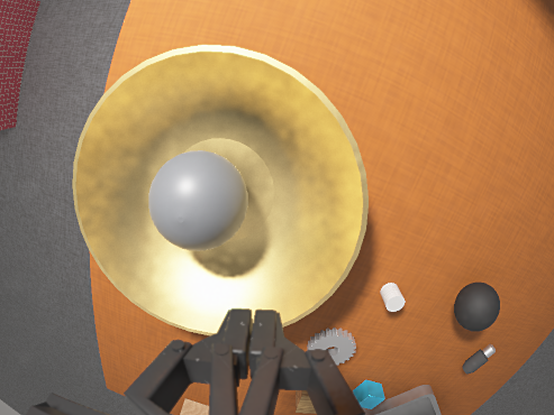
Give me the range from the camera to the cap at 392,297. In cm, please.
19.1 centimetres.
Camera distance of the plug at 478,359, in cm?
22.3 centimetres.
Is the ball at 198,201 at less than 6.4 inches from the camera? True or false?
True.
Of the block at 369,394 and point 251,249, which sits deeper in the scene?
The block at 369,394.
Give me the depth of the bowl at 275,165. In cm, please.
17.6 centimetres.
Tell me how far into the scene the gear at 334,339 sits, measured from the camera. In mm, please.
219 millimetres.
